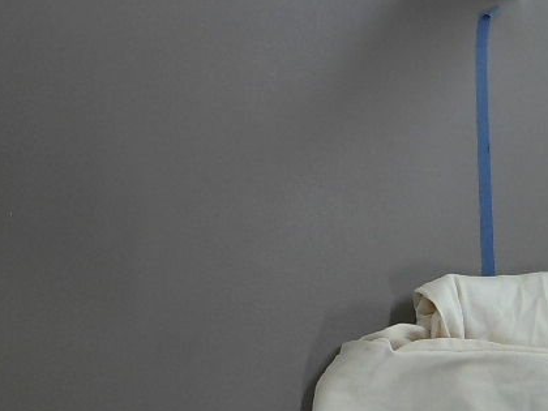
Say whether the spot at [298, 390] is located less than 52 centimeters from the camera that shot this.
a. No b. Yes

b

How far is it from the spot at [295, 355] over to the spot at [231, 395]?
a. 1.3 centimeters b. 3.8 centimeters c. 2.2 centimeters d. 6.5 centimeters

b

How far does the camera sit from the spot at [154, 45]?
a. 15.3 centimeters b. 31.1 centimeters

b

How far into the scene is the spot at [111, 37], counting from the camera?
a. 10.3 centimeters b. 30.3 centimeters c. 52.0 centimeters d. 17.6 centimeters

b

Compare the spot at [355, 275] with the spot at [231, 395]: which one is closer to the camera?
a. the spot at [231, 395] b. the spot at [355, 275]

a

